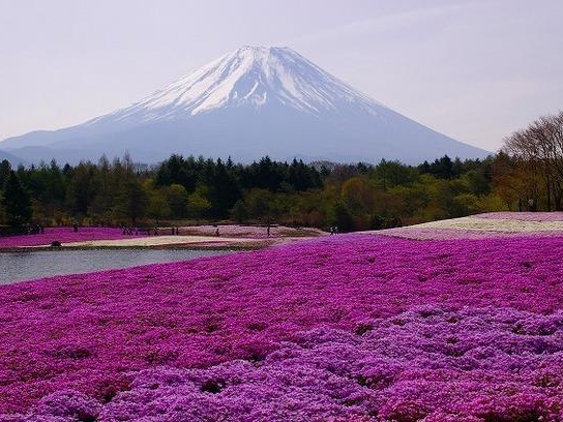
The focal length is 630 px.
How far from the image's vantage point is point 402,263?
26.1 meters

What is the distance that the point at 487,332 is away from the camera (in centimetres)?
1484

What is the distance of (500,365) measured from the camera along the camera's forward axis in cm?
1263

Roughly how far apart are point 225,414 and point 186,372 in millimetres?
2412

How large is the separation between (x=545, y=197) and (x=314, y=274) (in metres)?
60.0

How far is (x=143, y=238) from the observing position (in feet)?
220

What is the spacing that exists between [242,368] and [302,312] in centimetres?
477

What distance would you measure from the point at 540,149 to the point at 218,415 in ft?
216

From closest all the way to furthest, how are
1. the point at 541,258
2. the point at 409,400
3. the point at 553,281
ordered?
the point at 409,400
the point at 553,281
the point at 541,258

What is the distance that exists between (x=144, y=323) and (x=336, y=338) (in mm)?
5621

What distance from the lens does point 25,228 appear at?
76.6m

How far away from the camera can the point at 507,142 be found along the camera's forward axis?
244 feet

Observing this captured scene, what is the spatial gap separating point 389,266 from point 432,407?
616 inches

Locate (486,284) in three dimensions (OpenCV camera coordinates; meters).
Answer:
(6.73, 2.42, 20.67)

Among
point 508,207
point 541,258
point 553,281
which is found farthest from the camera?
point 508,207

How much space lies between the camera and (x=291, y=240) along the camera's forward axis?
55.9 metres

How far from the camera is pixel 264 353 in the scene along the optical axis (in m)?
14.1

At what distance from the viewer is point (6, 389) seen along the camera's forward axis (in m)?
11.9

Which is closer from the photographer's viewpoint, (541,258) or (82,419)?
(82,419)

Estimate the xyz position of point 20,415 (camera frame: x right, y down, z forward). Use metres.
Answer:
(-4.40, 3.44, 10.52)

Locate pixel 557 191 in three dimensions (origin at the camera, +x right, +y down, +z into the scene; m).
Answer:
(31.90, -2.21, 73.14)

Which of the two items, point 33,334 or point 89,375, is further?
point 33,334
